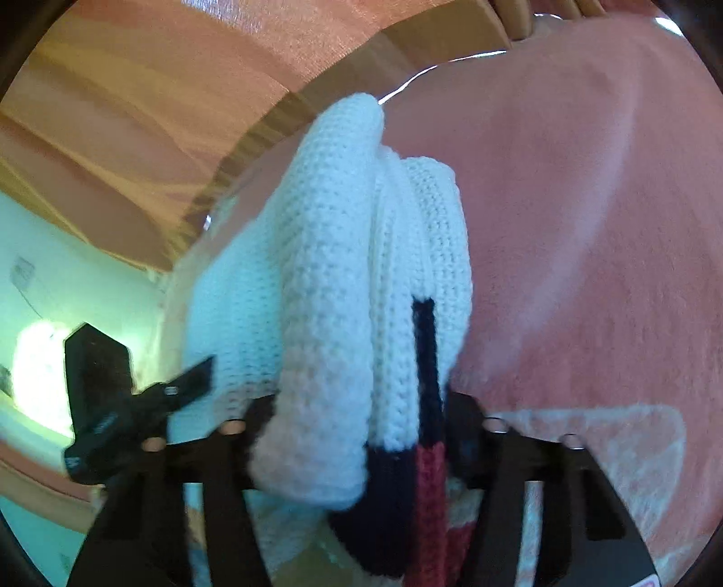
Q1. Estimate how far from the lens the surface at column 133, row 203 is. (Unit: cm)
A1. Depth: 47.0 cm.

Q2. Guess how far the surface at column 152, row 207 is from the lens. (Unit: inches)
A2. Somewhere near 19.2 in.

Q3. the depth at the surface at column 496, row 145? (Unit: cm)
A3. It's roughly 14.9 cm from the lens.

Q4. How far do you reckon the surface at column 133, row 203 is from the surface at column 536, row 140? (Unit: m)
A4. Roughly 0.755 m in a straight line.

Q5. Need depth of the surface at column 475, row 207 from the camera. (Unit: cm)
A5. Roughly 14.7 cm.

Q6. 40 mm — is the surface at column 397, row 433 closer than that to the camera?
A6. Nope

